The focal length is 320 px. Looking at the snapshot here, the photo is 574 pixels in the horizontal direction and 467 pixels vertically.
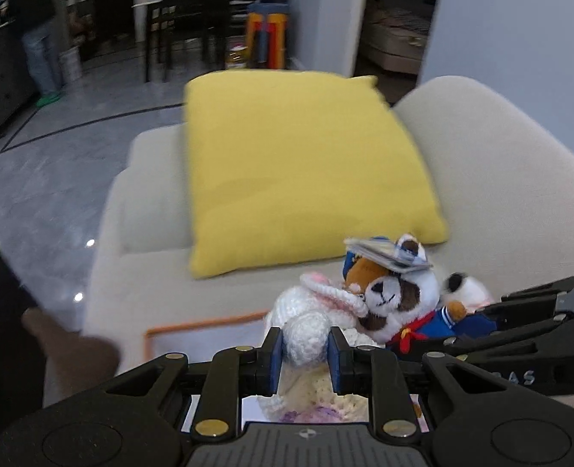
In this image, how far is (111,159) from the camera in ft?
4.458

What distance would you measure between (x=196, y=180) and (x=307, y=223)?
169 mm

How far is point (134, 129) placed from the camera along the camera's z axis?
155.7cm

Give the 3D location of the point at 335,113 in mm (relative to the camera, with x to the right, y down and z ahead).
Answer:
(76, -194, 491)

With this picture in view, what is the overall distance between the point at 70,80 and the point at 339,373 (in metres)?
3.415

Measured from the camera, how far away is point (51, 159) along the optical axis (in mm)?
1393

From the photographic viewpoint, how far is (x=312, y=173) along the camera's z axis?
0.467 metres

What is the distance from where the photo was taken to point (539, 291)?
16.8cm

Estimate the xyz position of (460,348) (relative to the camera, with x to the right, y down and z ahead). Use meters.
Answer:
(0.090, 0.059, 0.142)

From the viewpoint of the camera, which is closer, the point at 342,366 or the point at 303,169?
the point at 342,366

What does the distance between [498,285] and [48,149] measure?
6.952ft

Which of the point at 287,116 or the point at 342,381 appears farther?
the point at 287,116

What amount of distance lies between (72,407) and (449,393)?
9.3cm

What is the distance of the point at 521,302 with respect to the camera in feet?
0.557

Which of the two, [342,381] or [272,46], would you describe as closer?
[342,381]

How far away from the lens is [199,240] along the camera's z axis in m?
0.427

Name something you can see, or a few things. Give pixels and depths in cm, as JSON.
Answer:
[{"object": "yellow cushion", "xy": [305, 165], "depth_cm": 46.8}, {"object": "white crocheted bunny", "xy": [305, 332], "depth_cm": 13.3}, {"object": "sailor plush", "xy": [395, 298], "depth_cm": 19.6}, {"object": "orange-rimmed white box", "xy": [202, 328], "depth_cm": 35.8}]

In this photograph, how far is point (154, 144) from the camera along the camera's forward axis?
0.517m
